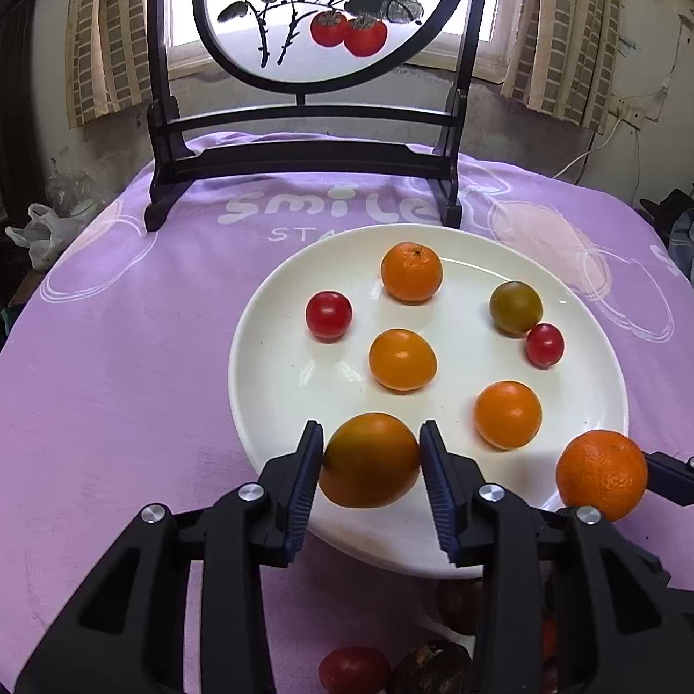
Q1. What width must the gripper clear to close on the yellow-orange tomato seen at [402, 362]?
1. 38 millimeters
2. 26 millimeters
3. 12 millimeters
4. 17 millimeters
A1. 1.

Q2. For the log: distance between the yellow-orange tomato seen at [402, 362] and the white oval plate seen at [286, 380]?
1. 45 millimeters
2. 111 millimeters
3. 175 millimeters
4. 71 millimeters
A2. 4.

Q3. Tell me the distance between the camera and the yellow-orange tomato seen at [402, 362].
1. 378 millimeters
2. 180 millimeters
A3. 2.

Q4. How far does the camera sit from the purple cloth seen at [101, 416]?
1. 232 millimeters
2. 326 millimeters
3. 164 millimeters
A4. 3.

